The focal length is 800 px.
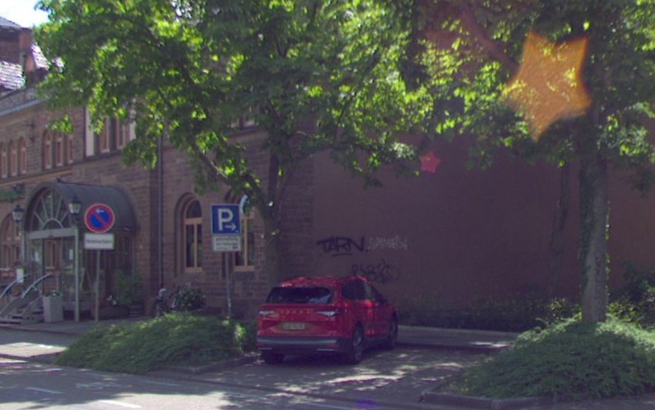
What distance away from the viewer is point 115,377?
46.9 feet

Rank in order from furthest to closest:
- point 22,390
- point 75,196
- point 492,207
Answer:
1. point 75,196
2. point 492,207
3. point 22,390

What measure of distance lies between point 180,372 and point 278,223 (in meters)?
5.11

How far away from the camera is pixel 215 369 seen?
1420cm

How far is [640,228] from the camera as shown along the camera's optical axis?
25.6m

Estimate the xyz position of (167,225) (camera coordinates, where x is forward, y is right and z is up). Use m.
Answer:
(25.82, -4.99, -0.66)

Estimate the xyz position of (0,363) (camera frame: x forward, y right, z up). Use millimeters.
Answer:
(17686, -7008, -3350)

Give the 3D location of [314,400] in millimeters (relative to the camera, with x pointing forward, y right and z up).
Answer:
(10961, -164, -2627)

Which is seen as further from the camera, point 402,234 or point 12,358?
point 402,234

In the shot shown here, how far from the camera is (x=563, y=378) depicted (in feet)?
31.7

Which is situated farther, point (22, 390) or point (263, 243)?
point (263, 243)

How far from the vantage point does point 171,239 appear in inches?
1010

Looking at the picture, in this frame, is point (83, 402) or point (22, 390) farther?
point (22, 390)

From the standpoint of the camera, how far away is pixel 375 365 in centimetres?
1457

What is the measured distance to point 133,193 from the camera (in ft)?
87.5

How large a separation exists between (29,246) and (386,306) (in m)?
20.5

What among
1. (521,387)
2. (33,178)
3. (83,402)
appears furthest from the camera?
(33,178)

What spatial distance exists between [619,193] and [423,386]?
1643 cm

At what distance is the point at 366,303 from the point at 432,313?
7992mm

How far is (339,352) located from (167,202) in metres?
13.4

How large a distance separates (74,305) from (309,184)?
27.2ft

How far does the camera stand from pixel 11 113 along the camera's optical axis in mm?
34364

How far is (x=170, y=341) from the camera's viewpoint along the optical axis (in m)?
14.9
